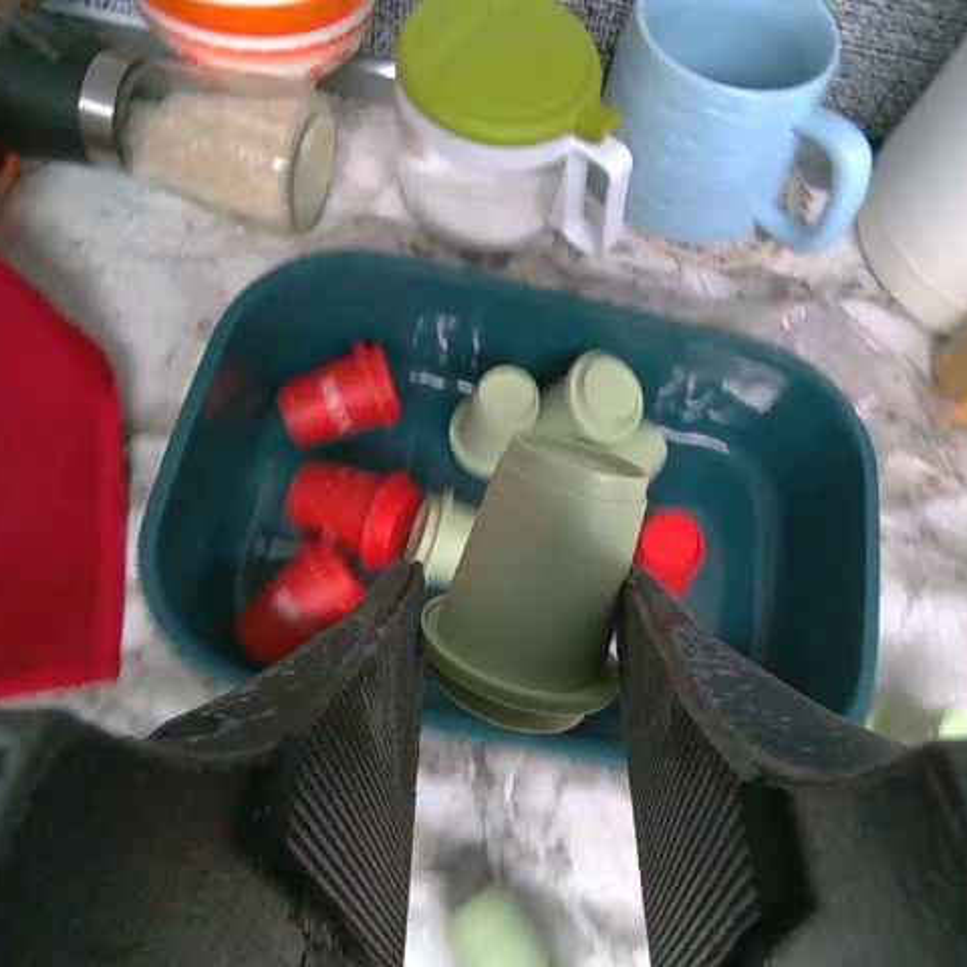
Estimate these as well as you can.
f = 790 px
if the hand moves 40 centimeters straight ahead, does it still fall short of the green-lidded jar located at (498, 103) nope
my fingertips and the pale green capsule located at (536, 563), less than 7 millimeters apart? nope
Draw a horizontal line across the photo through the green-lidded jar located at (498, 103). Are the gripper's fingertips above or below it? below
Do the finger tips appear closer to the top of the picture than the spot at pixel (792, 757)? yep
